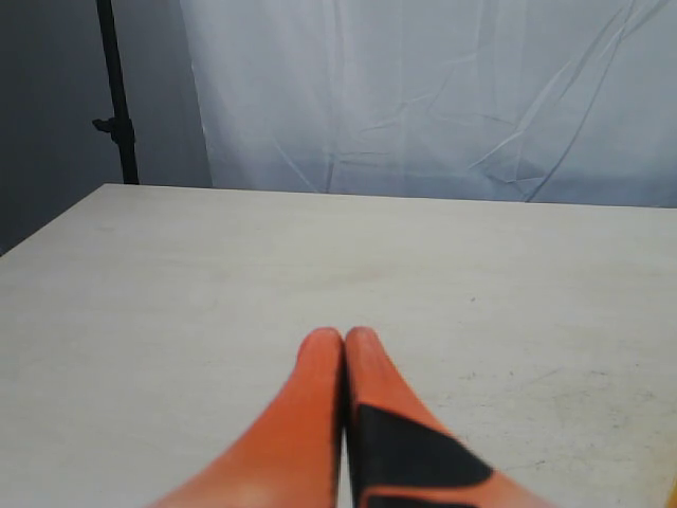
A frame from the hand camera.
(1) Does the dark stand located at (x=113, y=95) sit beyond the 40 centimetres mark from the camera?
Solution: Yes.
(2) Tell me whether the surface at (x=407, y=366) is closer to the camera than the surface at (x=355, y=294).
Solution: Yes.
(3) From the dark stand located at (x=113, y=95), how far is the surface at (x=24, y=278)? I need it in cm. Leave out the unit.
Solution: 31.4
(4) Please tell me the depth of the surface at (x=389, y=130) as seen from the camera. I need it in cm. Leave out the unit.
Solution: 71.8
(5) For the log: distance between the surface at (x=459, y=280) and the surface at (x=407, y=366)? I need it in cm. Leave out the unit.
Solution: 13.4
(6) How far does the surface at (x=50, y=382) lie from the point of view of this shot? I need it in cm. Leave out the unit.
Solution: 38.9
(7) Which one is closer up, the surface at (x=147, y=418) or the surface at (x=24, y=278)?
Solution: surface at (x=147, y=418)
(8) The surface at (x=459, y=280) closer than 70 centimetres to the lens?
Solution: Yes.
